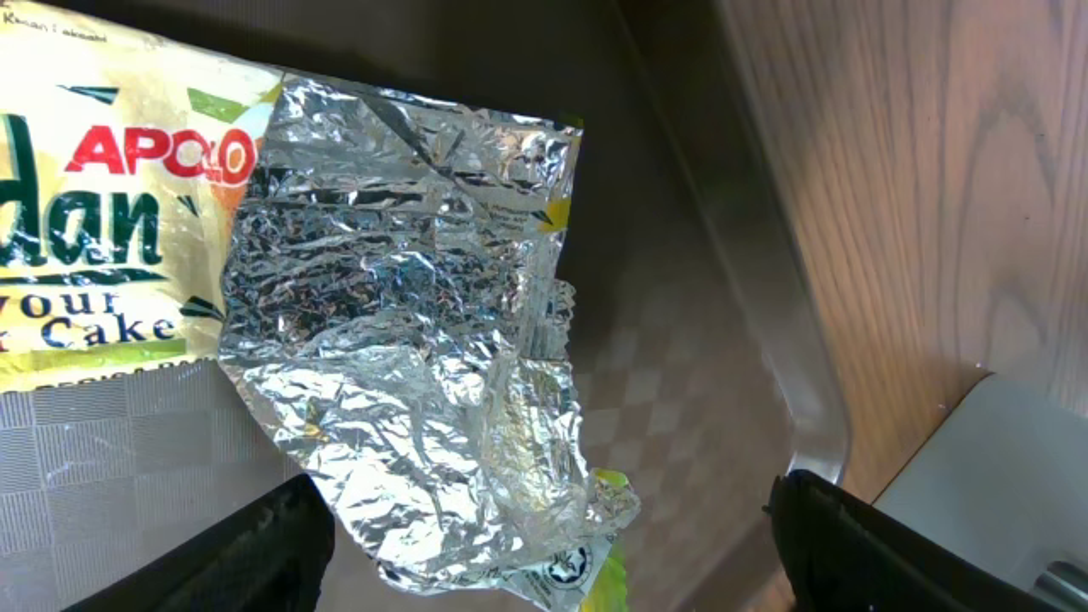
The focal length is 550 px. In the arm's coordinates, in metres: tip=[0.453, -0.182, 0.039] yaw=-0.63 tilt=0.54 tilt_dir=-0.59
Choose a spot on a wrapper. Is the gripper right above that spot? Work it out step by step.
Wrapper: at (395, 362)
Going straight down, the gripper lands at: (542, 502)
Offset right in the image ≈ -0.017 m
Offset up in the image ≈ 0.023 m
Image right, in the arm's axes = (cos(yaw), sin(yaw)) = (cos(-0.63), sin(-0.63)) = (0.808, -0.589)
Image up, in the arm's axes = (-sin(yaw), cos(yaw)) = (0.589, 0.808)
Move = offset right × image right + offset up × image up = -0.017 × (0.808, -0.589) + 0.023 × (0.589, 0.808) = (0.000, 0.029) m
New position = tip + move = (0.453, -0.182) + (0.000, 0.029) = (0.453, -0.153) m
Distance to move = √(0.000² + 0.029²) = 0.029 m
Lined up (within 0.02 m)? 0.029 ≥ 0.02, so no
